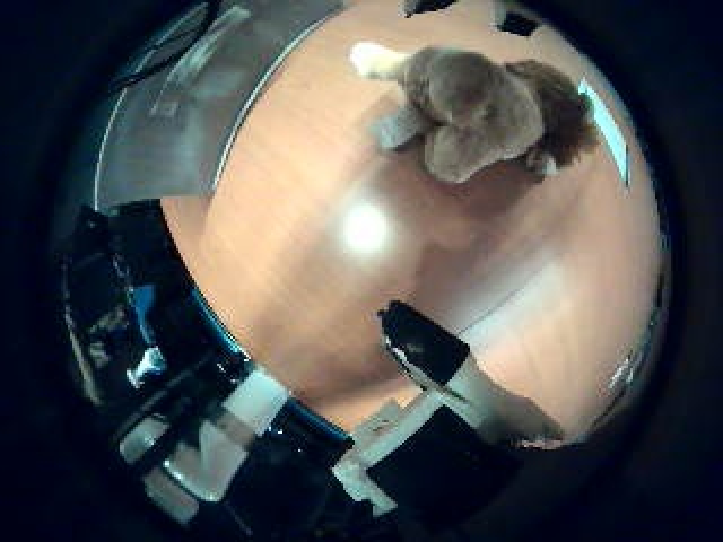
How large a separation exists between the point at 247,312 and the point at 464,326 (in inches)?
10.51

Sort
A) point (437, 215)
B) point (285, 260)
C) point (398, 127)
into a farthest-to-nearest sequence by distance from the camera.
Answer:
point (285, 260) → point (437, 215) → point (398, 127)

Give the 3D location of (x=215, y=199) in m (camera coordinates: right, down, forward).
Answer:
(-0.190, -0.089, 0.174)

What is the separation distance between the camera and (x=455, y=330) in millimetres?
137

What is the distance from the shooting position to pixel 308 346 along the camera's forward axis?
192 millimetres

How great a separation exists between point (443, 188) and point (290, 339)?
23.2cm

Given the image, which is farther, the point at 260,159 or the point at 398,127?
the point at 260,159

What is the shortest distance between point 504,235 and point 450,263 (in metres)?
0.051

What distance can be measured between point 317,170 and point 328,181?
0.050ft

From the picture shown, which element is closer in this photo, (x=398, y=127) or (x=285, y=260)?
(x=398, y=127)

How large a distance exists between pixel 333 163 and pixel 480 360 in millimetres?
236

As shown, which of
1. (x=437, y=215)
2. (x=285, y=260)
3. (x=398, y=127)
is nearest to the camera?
(x=398, y=127)

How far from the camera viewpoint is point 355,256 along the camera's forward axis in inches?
5.65

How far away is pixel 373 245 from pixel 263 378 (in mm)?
341

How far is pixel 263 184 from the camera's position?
0.485 feet

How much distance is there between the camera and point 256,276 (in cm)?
18.4

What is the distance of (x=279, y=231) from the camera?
0.517 feet

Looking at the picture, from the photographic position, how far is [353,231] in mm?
138

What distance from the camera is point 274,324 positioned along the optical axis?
0.651 ft

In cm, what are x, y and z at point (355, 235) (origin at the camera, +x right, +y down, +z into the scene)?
(-0.2, -2.5, 13.9)

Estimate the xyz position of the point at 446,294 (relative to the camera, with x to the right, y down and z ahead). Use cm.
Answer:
(7.4, 2.4, 13.1)

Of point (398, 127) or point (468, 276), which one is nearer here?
point (398, 127)

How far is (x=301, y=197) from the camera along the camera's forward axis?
5.56 inches
